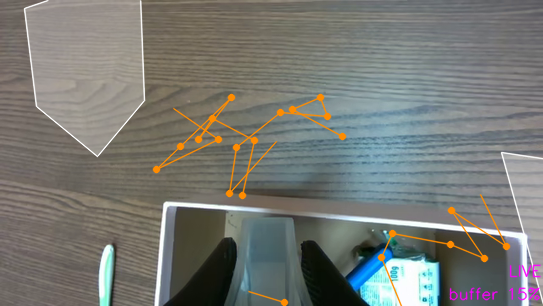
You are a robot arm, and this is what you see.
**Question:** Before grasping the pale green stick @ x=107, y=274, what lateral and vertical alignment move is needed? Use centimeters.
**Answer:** left by 16.5 centimeters / down by 15.6 centimeters

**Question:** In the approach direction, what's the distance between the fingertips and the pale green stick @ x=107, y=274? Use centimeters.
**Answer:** 12.1 centimeters

